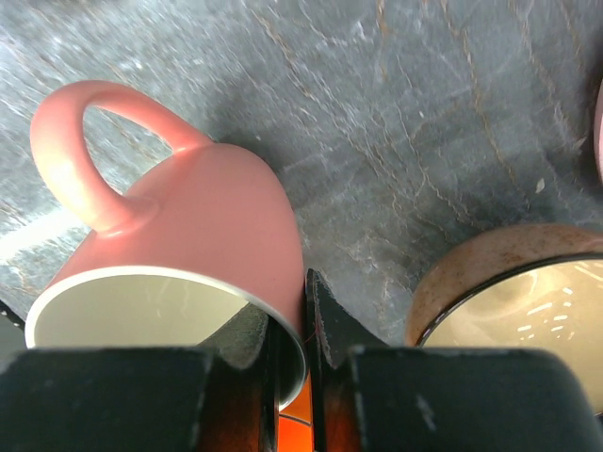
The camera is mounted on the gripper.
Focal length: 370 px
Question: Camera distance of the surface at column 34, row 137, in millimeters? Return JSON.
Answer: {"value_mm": 85}

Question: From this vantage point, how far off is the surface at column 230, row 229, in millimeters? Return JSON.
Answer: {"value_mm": 108}

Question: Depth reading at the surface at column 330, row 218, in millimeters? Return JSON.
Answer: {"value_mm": 215}

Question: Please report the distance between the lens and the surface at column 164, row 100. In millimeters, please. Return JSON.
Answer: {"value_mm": 180}

